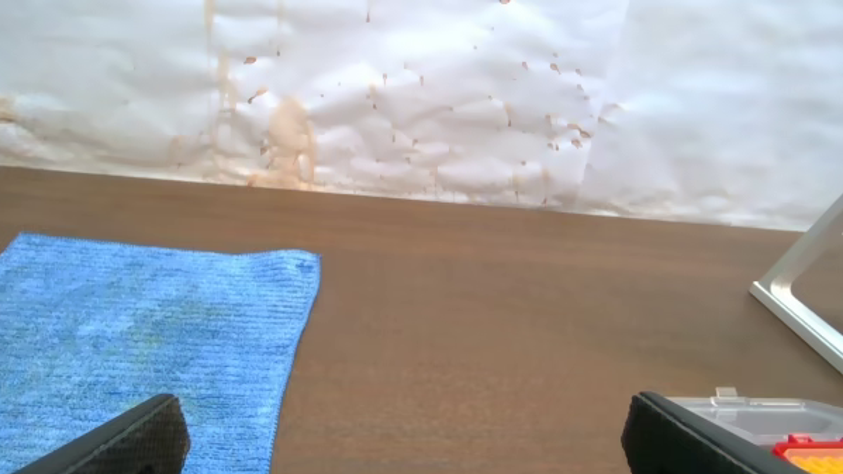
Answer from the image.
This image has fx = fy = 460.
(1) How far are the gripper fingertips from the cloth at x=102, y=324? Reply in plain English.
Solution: The distance from the fingertips to the cloth at x=102, y=324 is 34.5 centimeters.
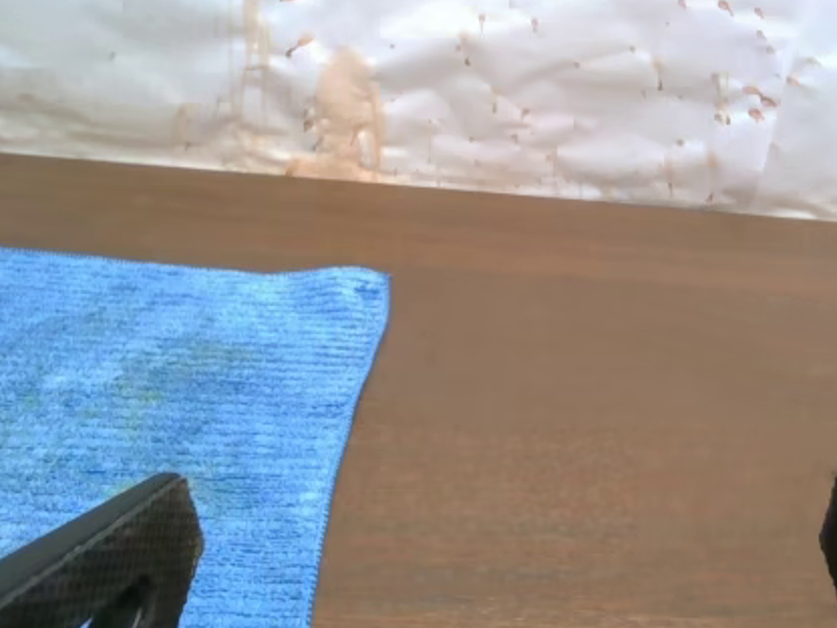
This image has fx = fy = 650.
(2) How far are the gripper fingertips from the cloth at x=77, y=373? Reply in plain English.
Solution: The distance from the fingertips to the cloth at x=77, y=373 is 34.5 centimeters.
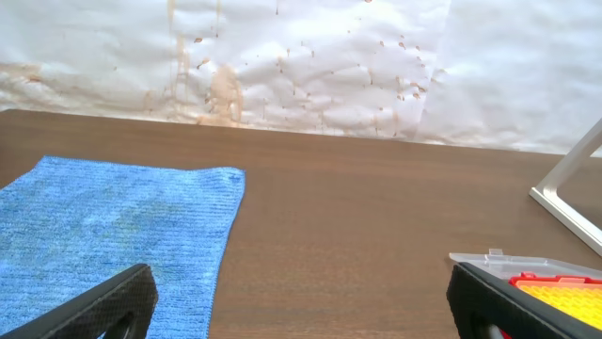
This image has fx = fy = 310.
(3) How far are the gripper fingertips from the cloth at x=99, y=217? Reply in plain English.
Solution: The distance from the fingertips to the cloth at x=99, y=217 is 34.4 centimeters.
